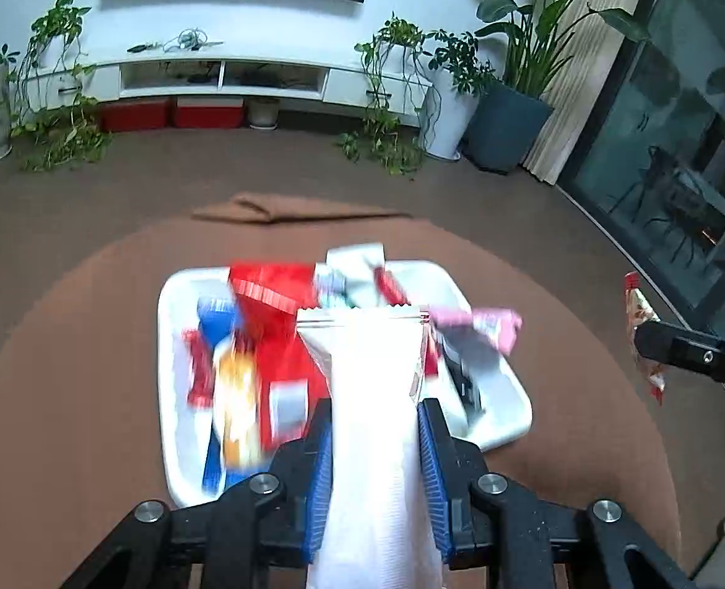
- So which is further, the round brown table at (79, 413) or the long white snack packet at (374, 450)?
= round brown table
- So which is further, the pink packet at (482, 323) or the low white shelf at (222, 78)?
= low white shelf
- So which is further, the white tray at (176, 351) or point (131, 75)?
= point (131, 75)
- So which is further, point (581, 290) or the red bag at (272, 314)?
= point (581, 290)
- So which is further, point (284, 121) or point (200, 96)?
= point (284, 121)
